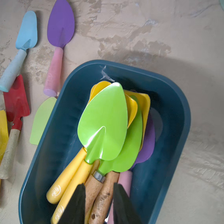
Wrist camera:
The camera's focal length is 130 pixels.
Operator: Horizontal alignment with the storage box seen at (186,114) requires moving which way, left or right?
Robot: right
Operator: How far past the fingertips, in the pointing direction, is the storage box seen at (186,114)?
Robot: 2.4 inches
Operator: For the hand to aim right at the storage box seen at (186,114), up or down according to its camera?
Robot: up
